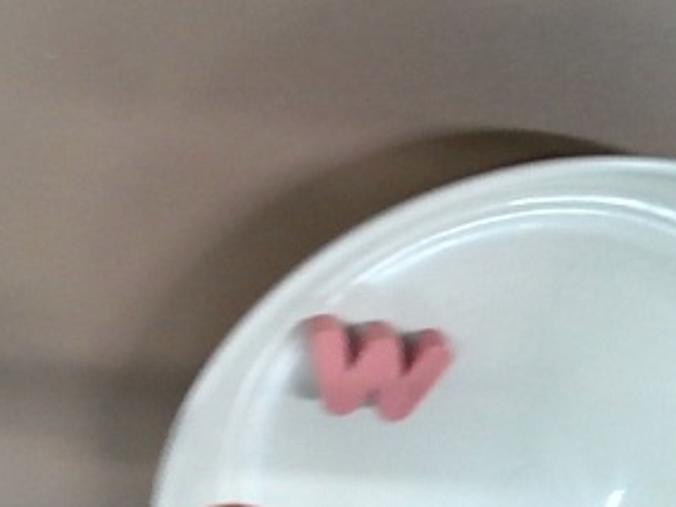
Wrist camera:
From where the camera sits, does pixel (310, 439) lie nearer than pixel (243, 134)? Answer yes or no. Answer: No
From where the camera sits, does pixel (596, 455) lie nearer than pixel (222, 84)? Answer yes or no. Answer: No
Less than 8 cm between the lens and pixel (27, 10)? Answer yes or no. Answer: No
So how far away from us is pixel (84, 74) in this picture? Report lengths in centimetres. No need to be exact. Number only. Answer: 20
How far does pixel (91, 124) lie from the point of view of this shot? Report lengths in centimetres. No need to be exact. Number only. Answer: 20
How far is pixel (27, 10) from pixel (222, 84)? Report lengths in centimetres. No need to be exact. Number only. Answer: 4
